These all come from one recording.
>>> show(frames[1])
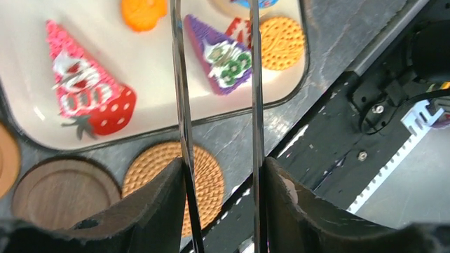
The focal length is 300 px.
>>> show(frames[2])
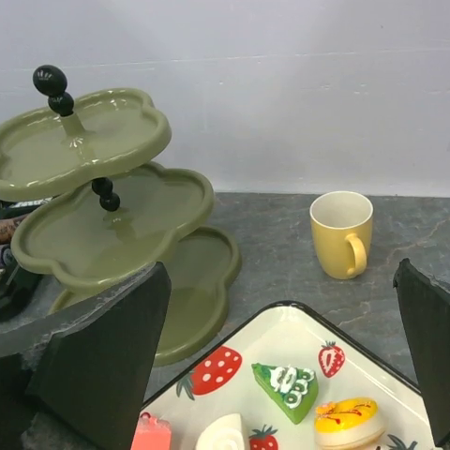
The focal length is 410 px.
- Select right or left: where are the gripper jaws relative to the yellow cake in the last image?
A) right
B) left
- B
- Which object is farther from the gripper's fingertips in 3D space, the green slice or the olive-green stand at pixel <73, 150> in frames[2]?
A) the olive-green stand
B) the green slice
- A
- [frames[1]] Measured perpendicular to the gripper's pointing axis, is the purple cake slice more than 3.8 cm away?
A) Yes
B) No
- B
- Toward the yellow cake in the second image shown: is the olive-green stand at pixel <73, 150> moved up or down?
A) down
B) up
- A
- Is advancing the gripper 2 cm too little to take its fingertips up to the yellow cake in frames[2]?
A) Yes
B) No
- B
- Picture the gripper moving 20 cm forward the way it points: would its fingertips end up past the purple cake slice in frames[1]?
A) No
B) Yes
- B
